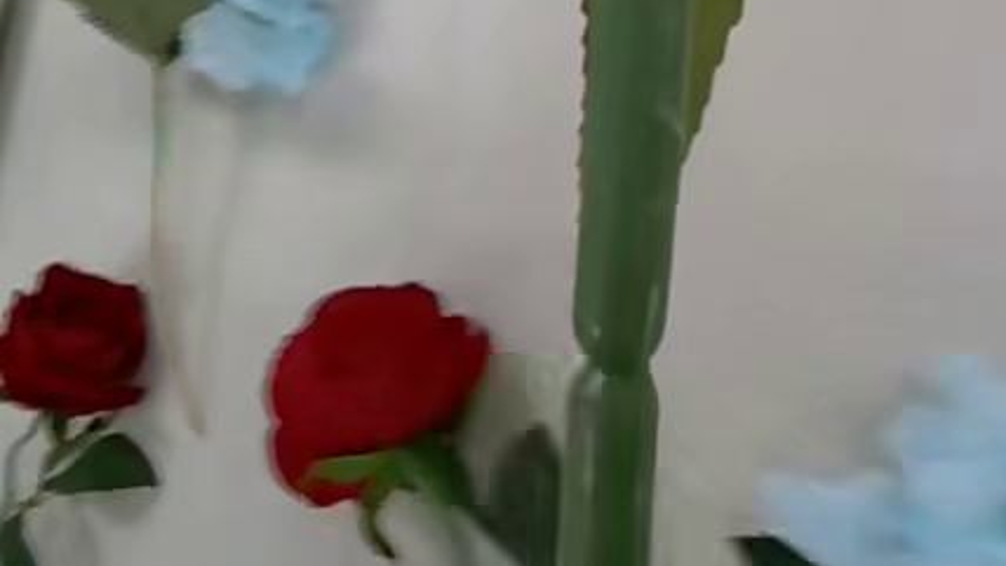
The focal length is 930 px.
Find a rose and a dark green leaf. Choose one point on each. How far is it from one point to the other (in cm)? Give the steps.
Rose: pixel (71, 341), depth ≈ 47.4 cm
Dark green leaf: pixel (116, 463), depth ≈ 48.9 cm
Offset across the image ≈ 6.9 cm
Depth offset = 48.9 - 47.4 = 1.5 cm
Total distance = sqrt(offset across the image^2 + depth offset^2) = sqrt(6.9^2 + 1.5^2) = 7.1 cm
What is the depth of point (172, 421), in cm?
48.9
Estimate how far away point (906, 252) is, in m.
0.281
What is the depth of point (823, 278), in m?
0.295
